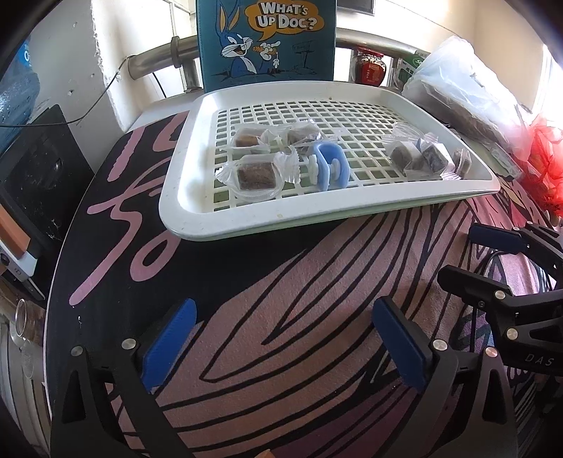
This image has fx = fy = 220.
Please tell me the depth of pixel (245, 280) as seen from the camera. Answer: It's about 4.9 inches away.
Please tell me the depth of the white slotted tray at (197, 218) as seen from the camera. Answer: It's about 4.1 inches away.
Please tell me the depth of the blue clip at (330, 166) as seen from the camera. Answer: It's about 5.6 inches away.
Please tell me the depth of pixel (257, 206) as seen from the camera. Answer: It's about 4.2 inches away.
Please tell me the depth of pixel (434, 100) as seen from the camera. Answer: It's about 11.2 inches away.
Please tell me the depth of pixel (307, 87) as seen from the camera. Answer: It's about 10.1 inches away.
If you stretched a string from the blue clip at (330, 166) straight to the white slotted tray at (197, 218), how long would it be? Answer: Estimated: 3.7 inches.
